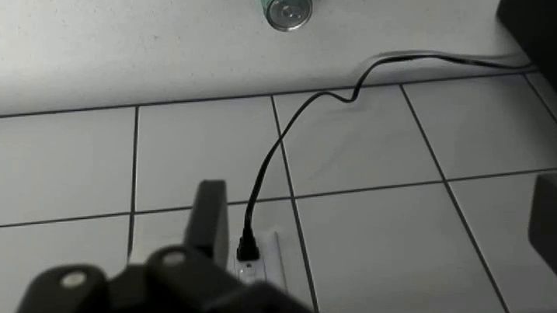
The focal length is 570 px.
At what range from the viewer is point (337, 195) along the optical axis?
73.6 cm

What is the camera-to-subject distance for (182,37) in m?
0.766

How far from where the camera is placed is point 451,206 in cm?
72.7

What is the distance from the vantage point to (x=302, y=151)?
0.790 meters

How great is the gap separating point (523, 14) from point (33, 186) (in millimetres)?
681

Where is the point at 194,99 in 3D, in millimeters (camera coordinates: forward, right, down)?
(851, -127, -86)

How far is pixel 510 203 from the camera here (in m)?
0.729

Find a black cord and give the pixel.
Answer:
(268, 158)

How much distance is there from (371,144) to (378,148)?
0.011 metres

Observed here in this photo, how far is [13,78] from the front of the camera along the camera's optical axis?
0.775 metres

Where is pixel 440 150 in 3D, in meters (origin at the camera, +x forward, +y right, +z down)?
(0.793, 0.225, -0.009)

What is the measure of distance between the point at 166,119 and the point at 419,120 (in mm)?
369

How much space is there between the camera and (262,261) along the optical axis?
2.187ft

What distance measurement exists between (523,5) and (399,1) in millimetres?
160

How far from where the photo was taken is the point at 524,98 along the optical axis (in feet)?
2.853

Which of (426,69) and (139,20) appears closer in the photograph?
(139,20)

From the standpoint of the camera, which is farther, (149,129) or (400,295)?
(149,129)
